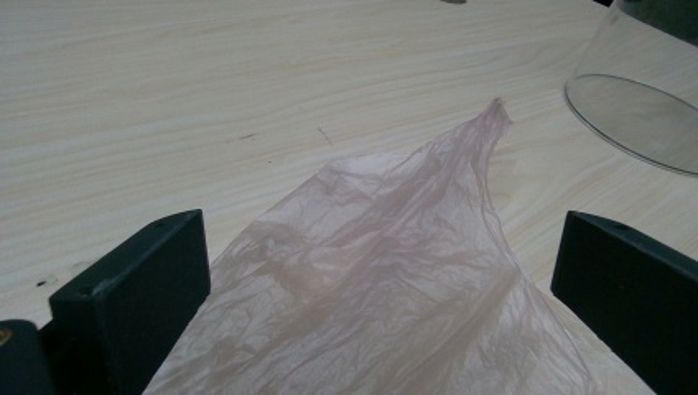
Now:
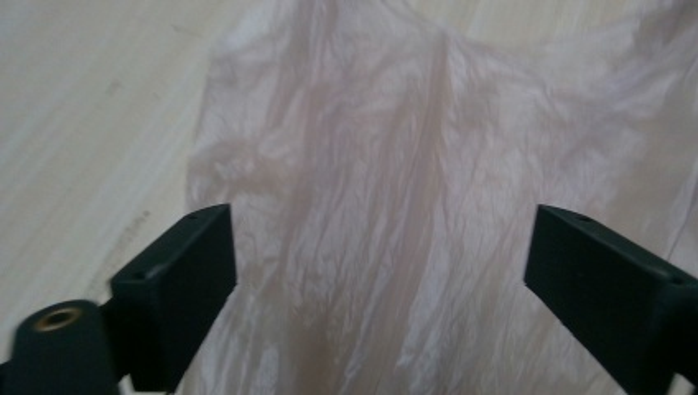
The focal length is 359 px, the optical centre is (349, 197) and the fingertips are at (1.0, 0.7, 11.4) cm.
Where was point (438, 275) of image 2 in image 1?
out of view
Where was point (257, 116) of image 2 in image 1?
[329, 226]
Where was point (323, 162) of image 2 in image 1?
[352, 300]
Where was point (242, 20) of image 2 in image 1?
[369, 155]
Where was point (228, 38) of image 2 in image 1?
[349, 159]
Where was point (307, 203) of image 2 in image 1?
[314, 324]
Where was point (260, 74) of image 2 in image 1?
[354, 199]
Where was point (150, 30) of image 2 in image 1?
[302, 119]
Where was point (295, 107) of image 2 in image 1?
[361, 242]
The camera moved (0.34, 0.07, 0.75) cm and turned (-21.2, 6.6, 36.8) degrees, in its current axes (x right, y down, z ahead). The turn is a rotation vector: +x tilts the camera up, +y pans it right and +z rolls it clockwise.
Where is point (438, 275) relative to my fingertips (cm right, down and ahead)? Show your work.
In image 1: out of view, so can't triangulate
Depth ≈ 13.7 cm
Right of the camera = (x - centre x) × depth / focal length = (438 - 349) × 13.7 / 359 = 3.4 cm
Down from the camera = (y - centre y) × depth / focal length = (275 - 197) × 13.7 / 359 = 3.0 cm
From the fingertips = (right, down, depth) - fingertips = (3.4, 3.0, 13.7) - (1.0, 0.7, 11.4) = (2.4, 2.3, 2.3) cm
Would the fingertips close on that exact spot? no
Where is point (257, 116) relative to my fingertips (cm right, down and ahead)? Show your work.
In image 1: (329, 226)
Lens distortion: small
With the camera's turn undone = (329, 226) rotated by (21.2, -6.6, -36.8) degrees = (268, 119)
Disparity in x = 268 - 257 = 11 px
Pixels from centre = 268 - 349 = -81 px
Depth = (focal length × move right - pixels from centre × move ahead) / disparity = (359 × 0.34 - (-81) × 0.75) / 11 = (122.06 - (-60.75)) / 11 = 182.81 / 11 = 16.6 cm
Right of the camera = (x - centre x) × depth / focal length = (257 - 349) × 16.6 / 359 = -4.3 cm
Down from the camera = (y - centre y) × depth / focal length = (116 - 197) × 16.6 / 359 = -3.7 cm
From the fingertips = (right, down, depth) - fingertips = (-4.3, -3.7, 16.6) - (1.0, 0.7, 11.4) = (-5.3, -4.4, 5.2) cm
Would the fingertips close on that exact spot? no
